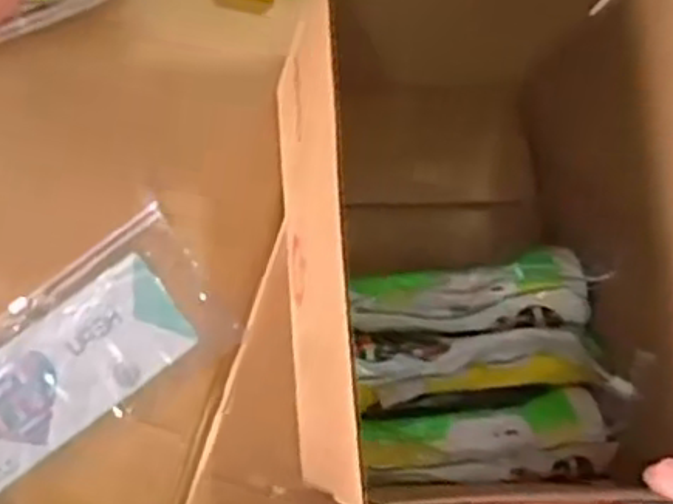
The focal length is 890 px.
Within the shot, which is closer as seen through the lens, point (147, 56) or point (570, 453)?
point (570, 453)

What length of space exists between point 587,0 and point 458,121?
12.6 cm

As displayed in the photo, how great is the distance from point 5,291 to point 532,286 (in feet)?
1.122

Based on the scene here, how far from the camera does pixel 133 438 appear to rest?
55.9 cm

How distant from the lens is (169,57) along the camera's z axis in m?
0.620

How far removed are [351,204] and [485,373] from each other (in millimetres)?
137

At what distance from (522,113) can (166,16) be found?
10.01 inches

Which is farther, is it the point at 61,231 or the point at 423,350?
the point at 61,231

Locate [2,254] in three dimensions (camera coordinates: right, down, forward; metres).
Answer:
(-0.228, 0.002, 0.581)

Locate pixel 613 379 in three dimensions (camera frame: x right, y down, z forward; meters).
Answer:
(0.149, 0.069, 0.521)

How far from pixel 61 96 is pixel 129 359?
0.190 metres

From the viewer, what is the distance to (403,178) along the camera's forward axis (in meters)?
0.610

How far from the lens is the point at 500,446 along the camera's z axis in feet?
1.775

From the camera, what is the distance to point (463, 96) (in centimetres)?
61.7

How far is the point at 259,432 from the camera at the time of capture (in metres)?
0.567

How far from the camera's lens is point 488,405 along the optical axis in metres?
0.551

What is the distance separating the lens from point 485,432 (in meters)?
0.544

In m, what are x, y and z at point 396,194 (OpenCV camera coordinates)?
(0.039, -0.039, 0.607)

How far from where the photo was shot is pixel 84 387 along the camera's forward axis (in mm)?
556

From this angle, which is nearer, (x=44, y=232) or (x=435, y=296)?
(x=435, y=296)

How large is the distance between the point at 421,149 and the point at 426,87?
4.2 cm
